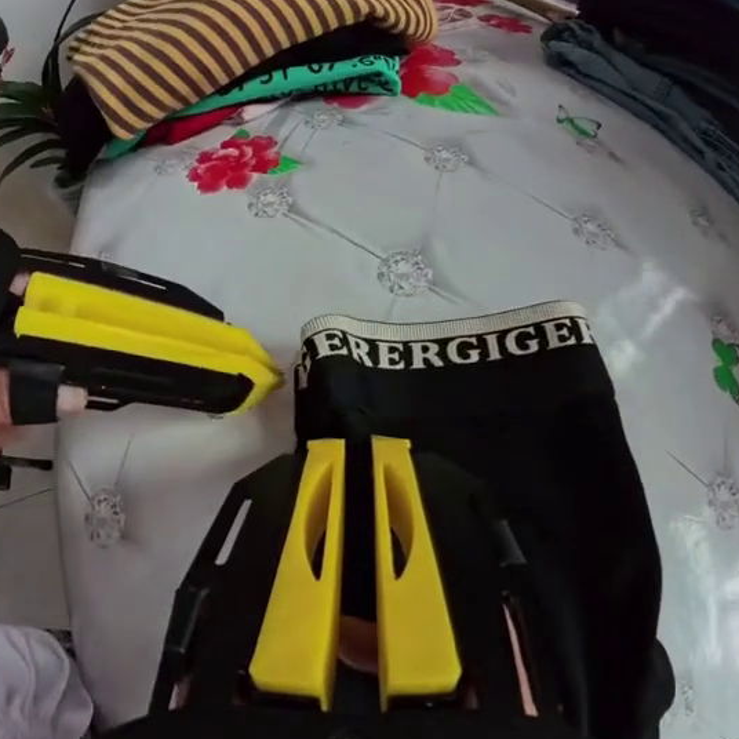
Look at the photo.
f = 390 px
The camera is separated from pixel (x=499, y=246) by 236 millimetres.
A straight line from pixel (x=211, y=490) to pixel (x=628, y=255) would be 298 millimetres long.
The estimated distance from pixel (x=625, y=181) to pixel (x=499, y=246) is 158 millimetres.
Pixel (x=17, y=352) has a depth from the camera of 98 millimetres.
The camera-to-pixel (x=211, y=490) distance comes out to 174 millimetres.
